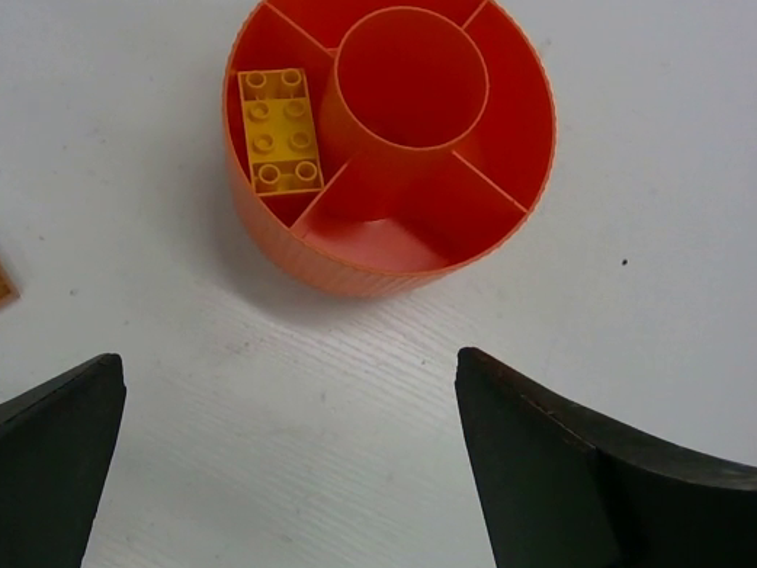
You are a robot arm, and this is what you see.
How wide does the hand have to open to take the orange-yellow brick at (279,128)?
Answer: 3.0 centimetres.
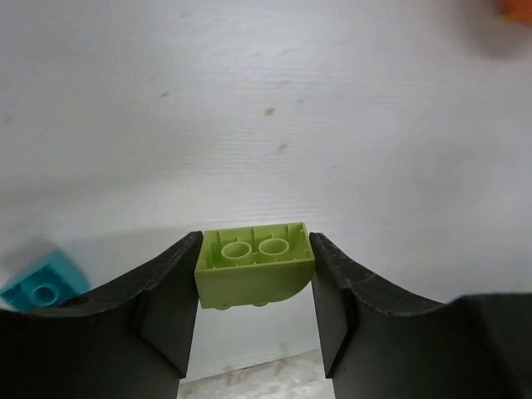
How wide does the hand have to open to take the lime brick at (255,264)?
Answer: 4.7 centimetres.
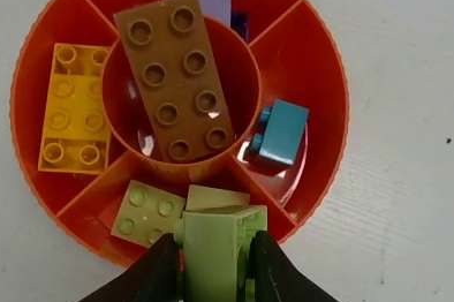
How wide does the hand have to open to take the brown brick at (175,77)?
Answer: 3.1 centimetres.
